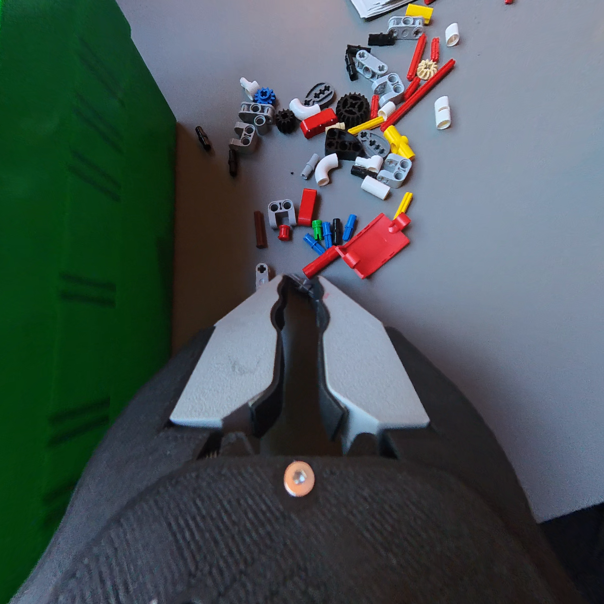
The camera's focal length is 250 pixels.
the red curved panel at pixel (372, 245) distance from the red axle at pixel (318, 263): 0.034 metres.
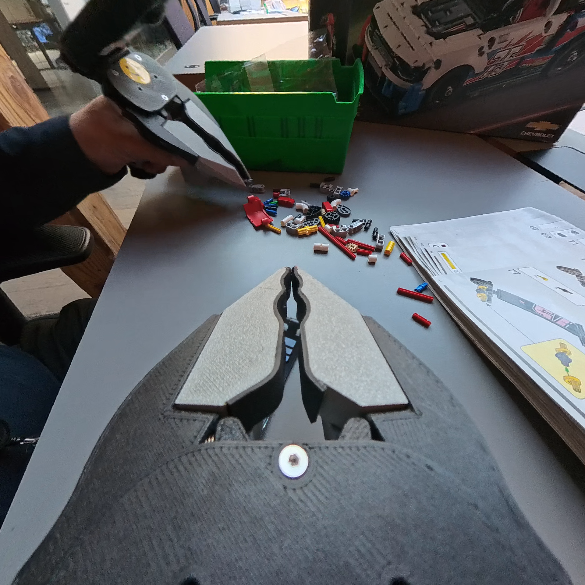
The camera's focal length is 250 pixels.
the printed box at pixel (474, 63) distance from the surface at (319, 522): 0.611 metres.
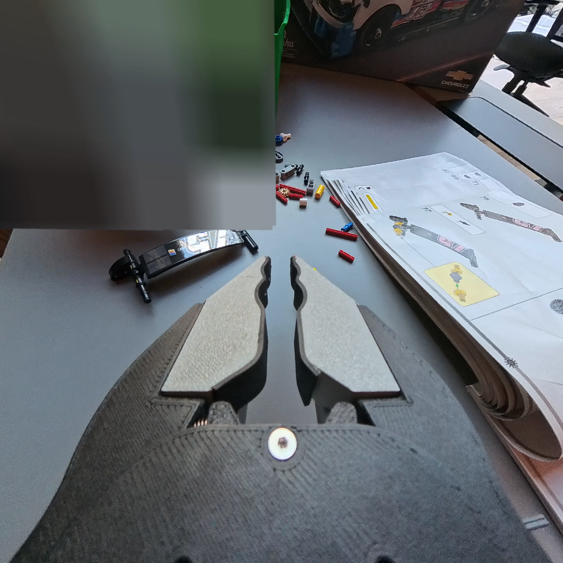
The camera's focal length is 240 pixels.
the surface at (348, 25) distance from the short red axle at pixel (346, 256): 0.473 metres.
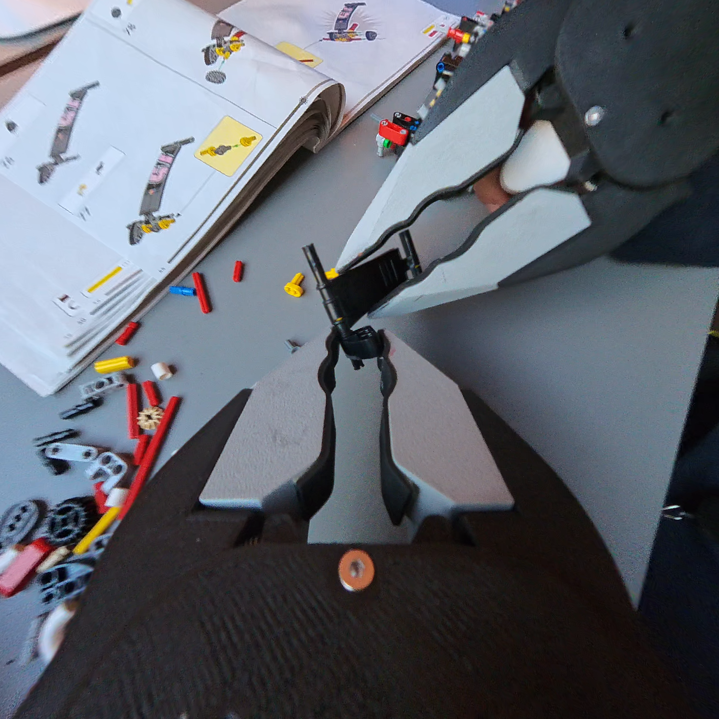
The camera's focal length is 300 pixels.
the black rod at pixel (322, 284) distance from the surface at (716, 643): 0.303 metres.
